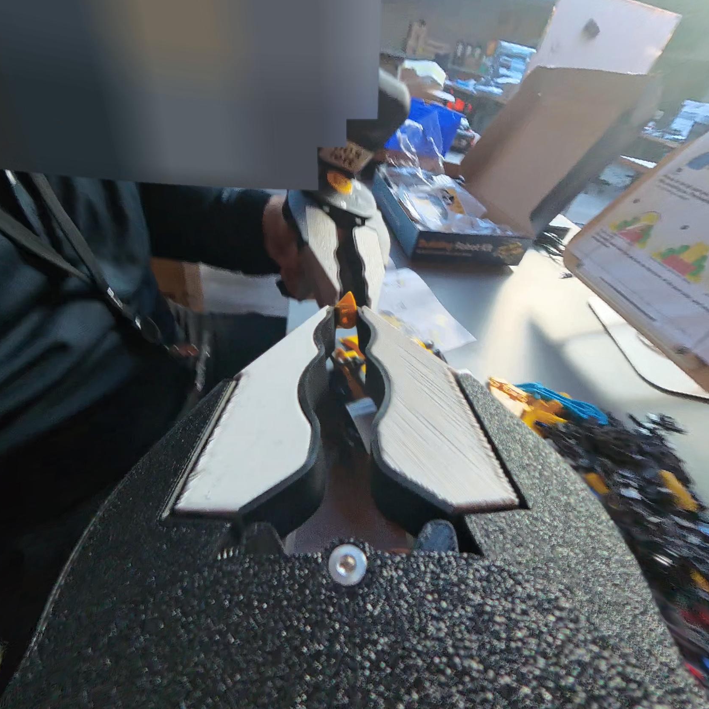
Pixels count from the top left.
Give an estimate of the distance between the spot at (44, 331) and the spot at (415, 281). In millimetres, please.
419 millimetres
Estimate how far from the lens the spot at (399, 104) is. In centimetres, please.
24.1 centimetres
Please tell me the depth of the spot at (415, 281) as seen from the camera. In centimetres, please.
50.6 centimetres
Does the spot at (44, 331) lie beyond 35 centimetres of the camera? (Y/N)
N
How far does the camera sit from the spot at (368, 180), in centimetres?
85.8 centimetres
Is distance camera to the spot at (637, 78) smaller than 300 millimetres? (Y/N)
N
